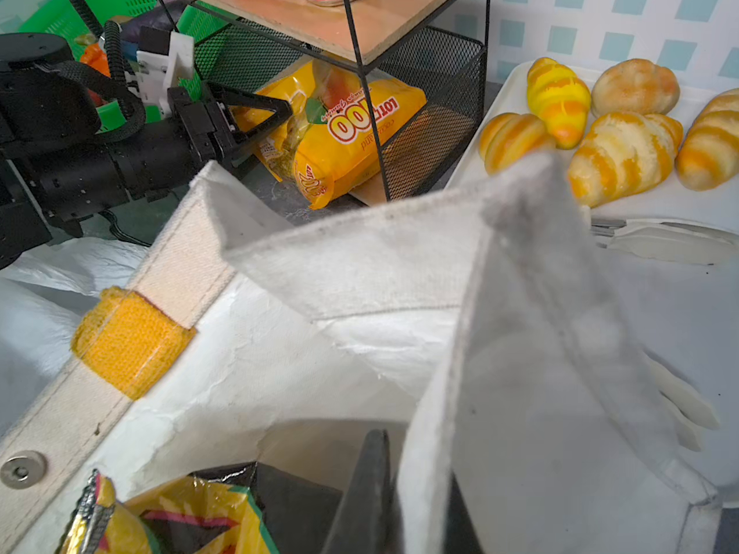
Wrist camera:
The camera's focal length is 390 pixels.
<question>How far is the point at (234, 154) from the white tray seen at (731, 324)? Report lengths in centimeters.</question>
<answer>40.6 cm</answer>
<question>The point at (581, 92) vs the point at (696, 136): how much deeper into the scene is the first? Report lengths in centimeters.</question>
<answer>4.8 cm</answer>
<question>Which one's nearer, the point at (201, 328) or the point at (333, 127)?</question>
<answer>the point at (201, 328)</answer>
